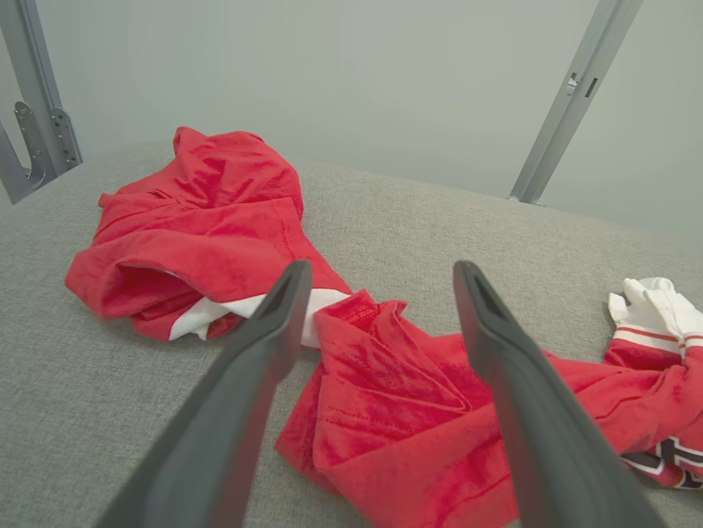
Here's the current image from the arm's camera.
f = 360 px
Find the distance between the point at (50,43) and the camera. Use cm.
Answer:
65.9 centimetres.
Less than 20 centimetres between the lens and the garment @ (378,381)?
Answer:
Yes.
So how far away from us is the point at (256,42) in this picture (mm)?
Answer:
629 millimetres.
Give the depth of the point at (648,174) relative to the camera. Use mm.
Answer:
709 millimetres.
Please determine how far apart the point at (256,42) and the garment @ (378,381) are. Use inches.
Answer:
26.5 inches.
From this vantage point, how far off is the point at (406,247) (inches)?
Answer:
12.7 inches.
